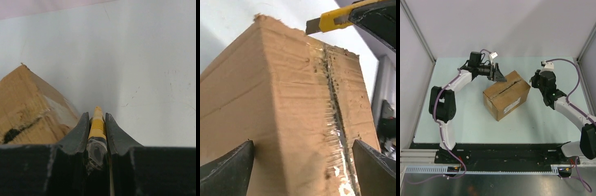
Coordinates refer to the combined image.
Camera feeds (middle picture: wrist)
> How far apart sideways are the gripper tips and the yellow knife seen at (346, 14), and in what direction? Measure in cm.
right by 5.1cm
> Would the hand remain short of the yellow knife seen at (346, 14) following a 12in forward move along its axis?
no
